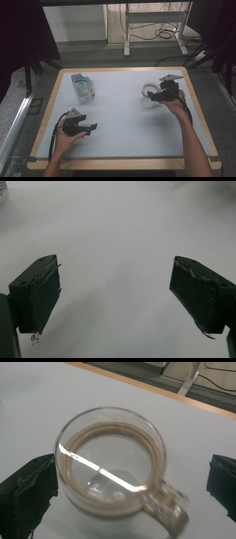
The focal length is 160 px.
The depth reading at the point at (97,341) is 123 millimeters.
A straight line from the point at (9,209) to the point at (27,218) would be 25 millimeters long.
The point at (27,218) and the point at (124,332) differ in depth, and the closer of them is the point at (124,332).
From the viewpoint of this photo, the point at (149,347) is 130 millimeters away.
